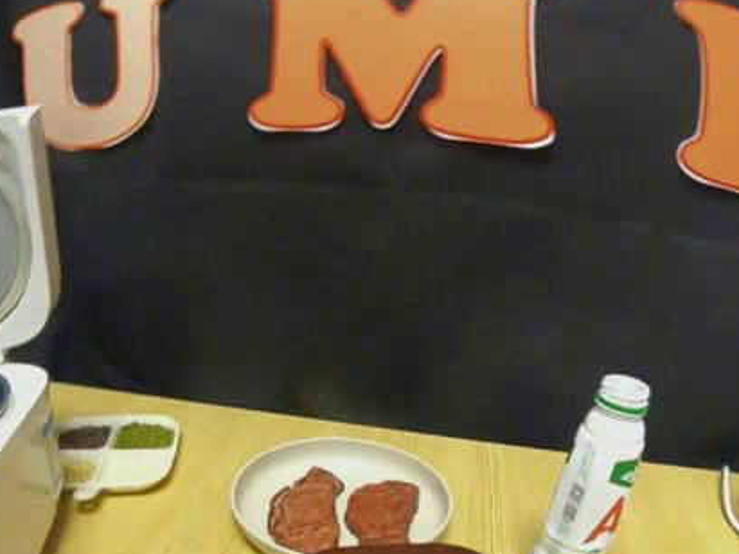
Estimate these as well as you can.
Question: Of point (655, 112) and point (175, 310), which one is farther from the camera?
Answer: point (175, 310)

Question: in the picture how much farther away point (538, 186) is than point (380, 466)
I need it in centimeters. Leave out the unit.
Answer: 11.3

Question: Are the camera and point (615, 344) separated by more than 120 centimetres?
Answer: No

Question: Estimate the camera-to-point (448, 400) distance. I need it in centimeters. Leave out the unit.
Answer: 72.1

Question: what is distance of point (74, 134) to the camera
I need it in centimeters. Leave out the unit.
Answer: 70.4

